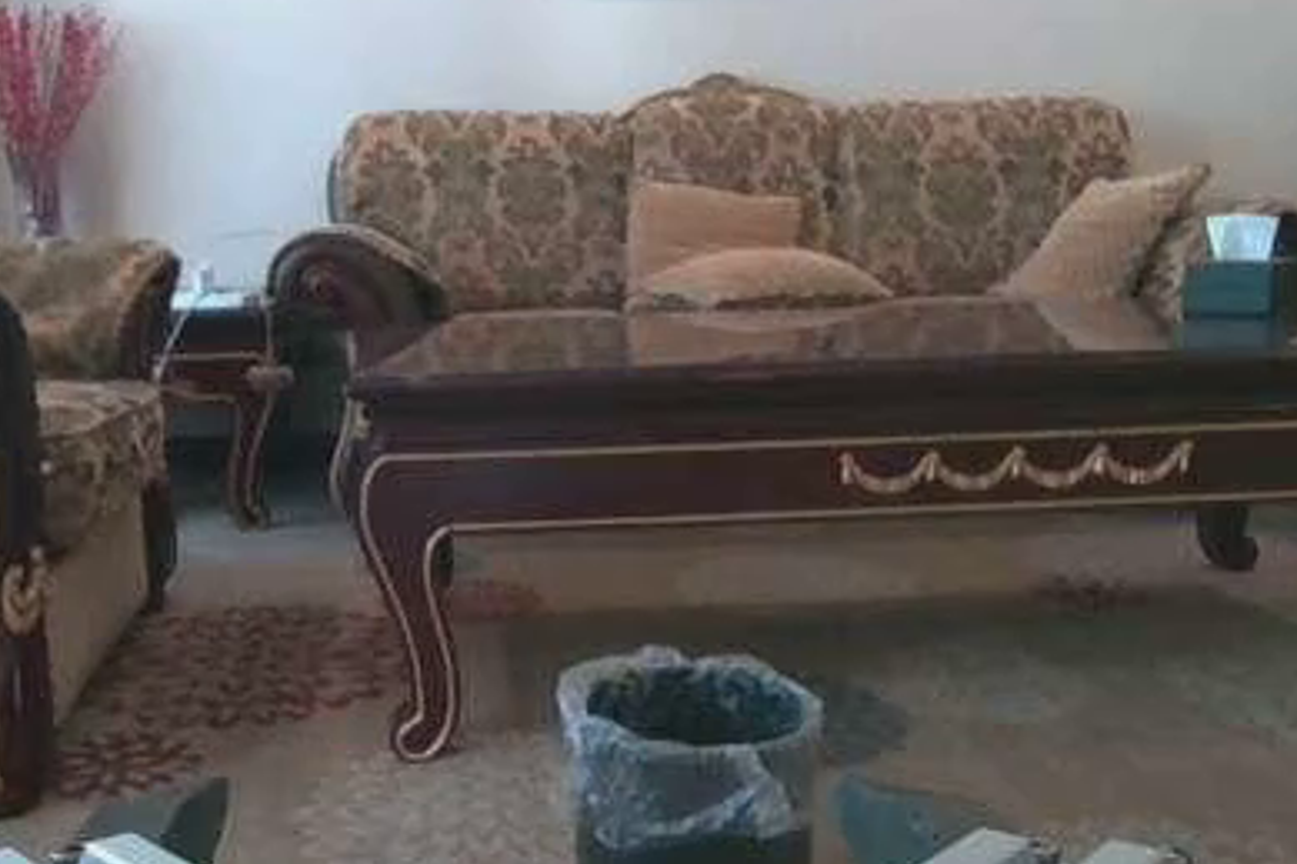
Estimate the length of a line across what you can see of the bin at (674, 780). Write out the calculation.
Actual span ≈ 20.4 cm
Edges: (571, 780), (811, 780)
Span in the image = 811 - 571 = 240 px
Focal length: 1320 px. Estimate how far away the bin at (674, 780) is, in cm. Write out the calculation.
Depth = focal length · actual span / span in the image = 1320 · 20.4 / 240 = 112.2 cm
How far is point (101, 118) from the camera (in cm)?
360.5
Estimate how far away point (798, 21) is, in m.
3.590
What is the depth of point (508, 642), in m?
2.192
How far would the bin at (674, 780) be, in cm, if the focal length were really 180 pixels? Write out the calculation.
Depth = focal length · actual span / span in the image = 180 · 20.4 / 240 = 15.3 cm
